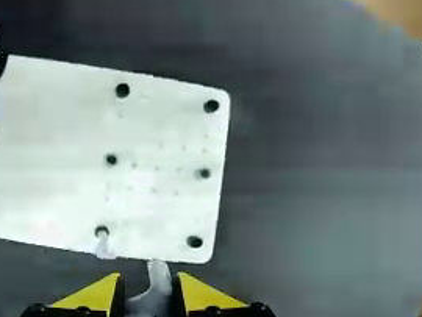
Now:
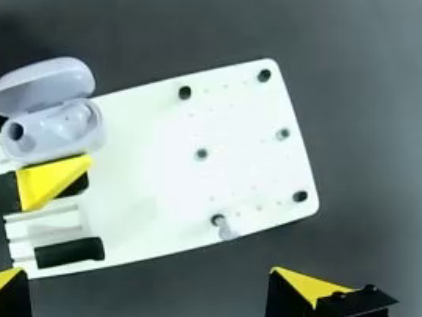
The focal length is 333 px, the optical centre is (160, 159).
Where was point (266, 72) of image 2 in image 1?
[214, 103]
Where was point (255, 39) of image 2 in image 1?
[222, 67]
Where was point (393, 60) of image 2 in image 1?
[352, 145]
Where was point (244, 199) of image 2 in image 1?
[136, 221]
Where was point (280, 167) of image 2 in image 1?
[186, 205]
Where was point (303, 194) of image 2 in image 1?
[199, 241]
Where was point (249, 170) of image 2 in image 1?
[153, 196]
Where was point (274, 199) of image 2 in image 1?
[166, 233]
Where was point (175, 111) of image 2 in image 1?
[106, 105]
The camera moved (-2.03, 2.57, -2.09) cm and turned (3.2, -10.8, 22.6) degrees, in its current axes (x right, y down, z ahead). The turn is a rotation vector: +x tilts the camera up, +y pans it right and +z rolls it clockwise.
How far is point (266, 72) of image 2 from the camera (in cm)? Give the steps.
In image 1: (214, 103)
Lens distortion: too large to triangulate
Estimated depth ≈ 29.9 cm
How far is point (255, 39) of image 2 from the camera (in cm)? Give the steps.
In image 1: (222, 67)
Lens distortion: too large to triangulate
Estimated depth ≈ 32.2 cm
